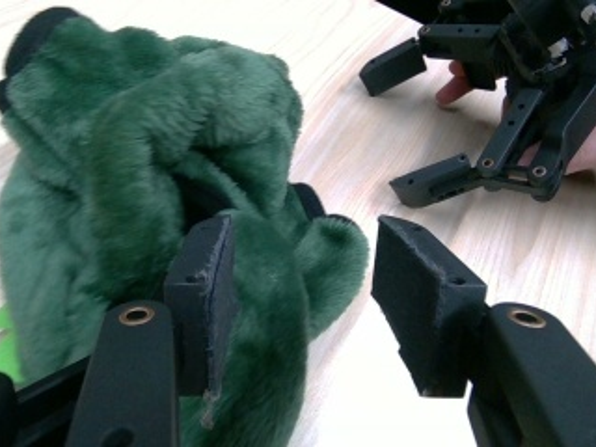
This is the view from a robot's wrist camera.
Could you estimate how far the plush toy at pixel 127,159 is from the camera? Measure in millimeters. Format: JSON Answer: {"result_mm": 120}
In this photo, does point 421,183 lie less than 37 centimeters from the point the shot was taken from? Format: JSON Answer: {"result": true}
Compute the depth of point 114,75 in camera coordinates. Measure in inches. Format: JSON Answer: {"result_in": 5.7}
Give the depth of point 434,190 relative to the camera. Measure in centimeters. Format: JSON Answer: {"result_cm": 21.5}
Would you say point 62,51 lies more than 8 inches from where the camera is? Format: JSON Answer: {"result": false}
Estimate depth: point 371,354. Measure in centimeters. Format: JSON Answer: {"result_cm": 18.1}
